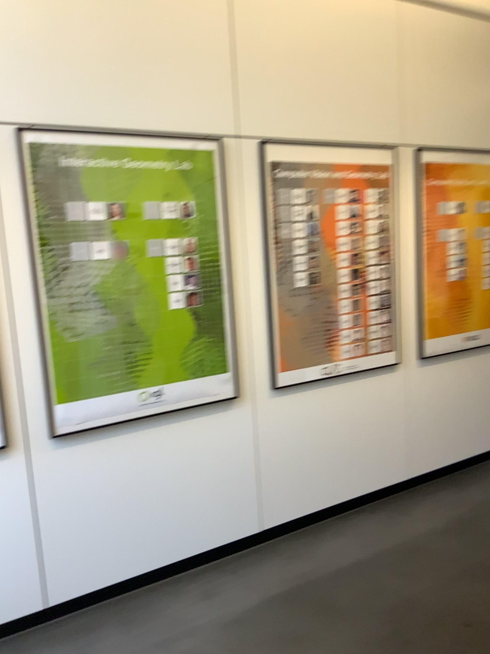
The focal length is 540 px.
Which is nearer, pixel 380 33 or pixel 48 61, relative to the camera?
pixel 48 61

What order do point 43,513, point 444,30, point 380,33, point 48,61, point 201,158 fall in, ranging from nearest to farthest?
point 48,61, point 43,513, point 201,158, point 380,33, point 444,30

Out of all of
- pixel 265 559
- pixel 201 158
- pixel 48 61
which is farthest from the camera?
pixel 265 559

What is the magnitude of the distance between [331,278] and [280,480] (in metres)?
1.15

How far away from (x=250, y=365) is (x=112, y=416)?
2.48 ft

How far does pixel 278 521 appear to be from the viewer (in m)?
2.98

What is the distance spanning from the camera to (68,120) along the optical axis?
2260 millimetres

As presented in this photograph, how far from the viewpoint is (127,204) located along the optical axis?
2.39m

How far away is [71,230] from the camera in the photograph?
90.0 inches

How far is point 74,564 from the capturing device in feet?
8.02

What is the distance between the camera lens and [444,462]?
3656 millimetres

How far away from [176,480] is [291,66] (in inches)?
85.7

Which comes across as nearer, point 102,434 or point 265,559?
point 102,434

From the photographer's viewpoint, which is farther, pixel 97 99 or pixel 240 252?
pixel 240 252

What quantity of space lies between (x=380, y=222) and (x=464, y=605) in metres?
1.98

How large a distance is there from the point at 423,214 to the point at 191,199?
1.56 metres

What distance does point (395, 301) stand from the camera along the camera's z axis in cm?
326

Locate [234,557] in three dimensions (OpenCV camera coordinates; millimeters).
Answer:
(-47, 1229, 2795)

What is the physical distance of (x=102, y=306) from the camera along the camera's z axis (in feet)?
7.80

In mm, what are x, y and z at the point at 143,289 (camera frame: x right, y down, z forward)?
(-461, -142, 2459)

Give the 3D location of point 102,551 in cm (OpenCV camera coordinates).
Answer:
(-66, 108, 250)

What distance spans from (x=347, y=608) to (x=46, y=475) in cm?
143

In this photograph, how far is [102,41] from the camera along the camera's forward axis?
2.30 metres
